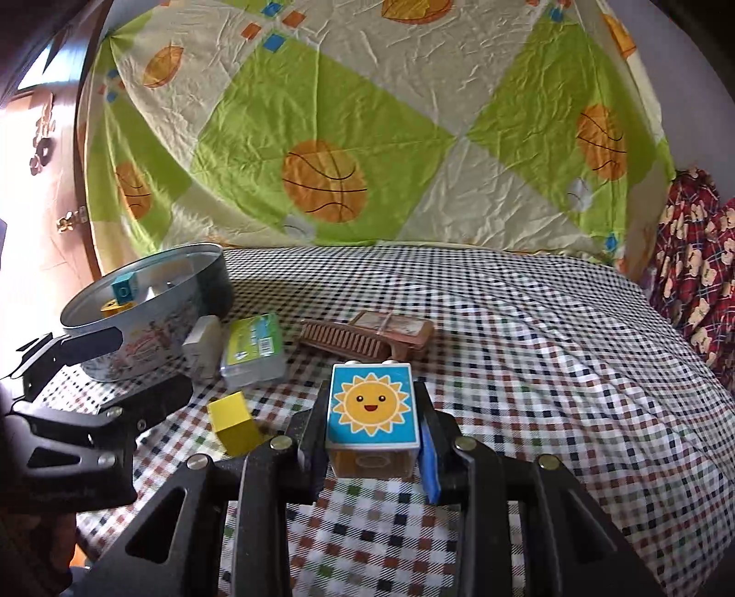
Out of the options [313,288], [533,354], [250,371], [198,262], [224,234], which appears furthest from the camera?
[224,234]

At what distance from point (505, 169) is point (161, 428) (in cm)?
57.1

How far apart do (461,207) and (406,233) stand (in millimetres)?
112

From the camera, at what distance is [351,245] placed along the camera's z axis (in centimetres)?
53.0

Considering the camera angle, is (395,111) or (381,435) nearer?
(381,435)

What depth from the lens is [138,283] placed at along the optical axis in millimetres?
362

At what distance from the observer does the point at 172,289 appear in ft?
0.710

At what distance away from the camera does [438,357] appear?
0.759 feet

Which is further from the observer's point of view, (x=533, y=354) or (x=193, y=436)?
(x=533, y=354)

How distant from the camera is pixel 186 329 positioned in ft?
0.783

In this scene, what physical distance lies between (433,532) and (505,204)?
0.494 meters

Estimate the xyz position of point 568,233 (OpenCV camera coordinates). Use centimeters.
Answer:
(37.8, -15.8, 42.8)

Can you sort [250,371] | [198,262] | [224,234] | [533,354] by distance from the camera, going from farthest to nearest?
[224,234] > [198,262] > [533,354] > [250,371]

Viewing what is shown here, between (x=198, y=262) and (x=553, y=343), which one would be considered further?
(x=198, y=262)

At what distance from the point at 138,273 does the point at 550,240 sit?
74.8 centimetres

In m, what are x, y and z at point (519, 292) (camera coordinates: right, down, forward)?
(0.196, -0.031, 0.336)

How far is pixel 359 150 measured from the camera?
1.374 feet

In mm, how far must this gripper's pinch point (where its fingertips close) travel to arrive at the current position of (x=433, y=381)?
89

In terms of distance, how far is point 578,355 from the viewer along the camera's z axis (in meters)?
0.211

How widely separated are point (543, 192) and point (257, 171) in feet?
1.738

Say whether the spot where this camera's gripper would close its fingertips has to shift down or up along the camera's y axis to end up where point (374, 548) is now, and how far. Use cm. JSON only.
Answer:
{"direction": "down", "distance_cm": 7.4}

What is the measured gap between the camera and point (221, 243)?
1.813 ft

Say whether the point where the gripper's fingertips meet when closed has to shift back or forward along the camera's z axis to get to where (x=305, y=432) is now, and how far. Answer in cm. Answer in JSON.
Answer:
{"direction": "back", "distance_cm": 4.9}

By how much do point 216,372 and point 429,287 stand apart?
0.845 feet

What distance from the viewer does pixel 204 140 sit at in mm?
411

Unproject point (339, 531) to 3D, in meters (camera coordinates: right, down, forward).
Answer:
(-0.015, 0.106, 0.109)

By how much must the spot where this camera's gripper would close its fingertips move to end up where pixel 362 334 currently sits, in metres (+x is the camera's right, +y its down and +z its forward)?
(-0.008, -0.022, 0.097)
